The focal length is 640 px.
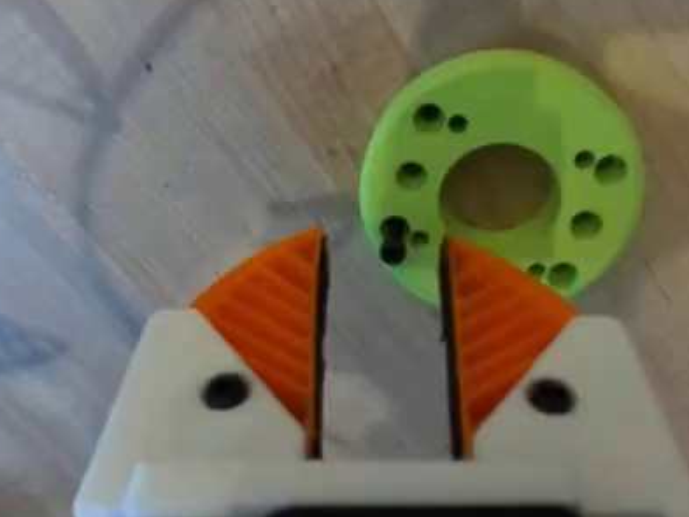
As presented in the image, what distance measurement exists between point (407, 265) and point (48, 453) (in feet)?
0.639

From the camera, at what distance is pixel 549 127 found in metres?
0.186

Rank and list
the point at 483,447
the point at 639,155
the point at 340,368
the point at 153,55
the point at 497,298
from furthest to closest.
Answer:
the point at 340,368 → the point at 153,55 → the point at 639,155 → the point at 497,298 → the point at 483,447

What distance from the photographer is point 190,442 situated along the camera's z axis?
0.129 meters

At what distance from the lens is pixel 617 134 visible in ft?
0.604

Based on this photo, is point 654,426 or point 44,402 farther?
point 44,402

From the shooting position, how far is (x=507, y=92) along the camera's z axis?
0.600 ft

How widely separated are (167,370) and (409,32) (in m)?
0.124

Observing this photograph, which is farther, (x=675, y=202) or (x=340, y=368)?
(x=340, y=368)

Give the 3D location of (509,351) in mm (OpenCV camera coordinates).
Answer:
(40, 22, 154)

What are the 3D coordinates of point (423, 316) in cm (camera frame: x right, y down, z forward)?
(3.0, 2.2, 24.2)

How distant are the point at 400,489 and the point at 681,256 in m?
0.156

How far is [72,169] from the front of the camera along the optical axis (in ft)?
0.762

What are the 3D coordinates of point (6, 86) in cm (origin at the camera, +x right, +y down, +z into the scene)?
(-11.5, -5.9, 22.1)

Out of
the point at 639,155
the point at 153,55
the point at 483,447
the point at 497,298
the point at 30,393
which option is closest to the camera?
the point at 483,447

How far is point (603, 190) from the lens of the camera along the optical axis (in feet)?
0.630

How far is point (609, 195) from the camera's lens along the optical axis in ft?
0.632

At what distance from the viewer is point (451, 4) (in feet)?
0.629

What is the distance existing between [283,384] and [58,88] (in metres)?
0.138

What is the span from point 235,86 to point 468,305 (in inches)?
4.24

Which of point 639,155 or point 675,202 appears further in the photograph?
point 675,202

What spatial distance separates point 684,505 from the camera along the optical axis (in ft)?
0.385

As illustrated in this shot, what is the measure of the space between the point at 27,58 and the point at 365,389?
6.78 inches
